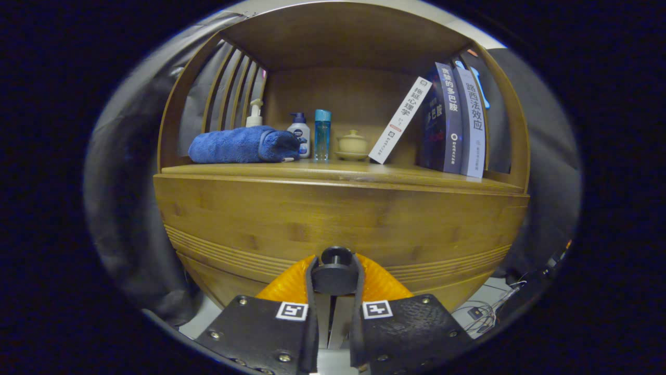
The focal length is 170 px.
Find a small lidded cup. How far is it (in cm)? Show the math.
Position in the image: (353, 144)
Edges: (337, 145), (366, 145)
Span in the image = 366 - 337 = 29 px
True span ≈ 6.4 cm
Depth = focal length * true span / span in the image = 170 * 6.4 / 29 = 37.5 cm
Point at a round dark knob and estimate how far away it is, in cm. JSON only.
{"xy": [334, 271], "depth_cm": 11.4}
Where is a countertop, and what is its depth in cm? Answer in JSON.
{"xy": [333, 171], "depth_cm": 14.8}
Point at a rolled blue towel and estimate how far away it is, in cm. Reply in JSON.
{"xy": [243, 145], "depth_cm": 19.1}
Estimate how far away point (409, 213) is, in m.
0.147
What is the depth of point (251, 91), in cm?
34.6
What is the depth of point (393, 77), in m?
0.389
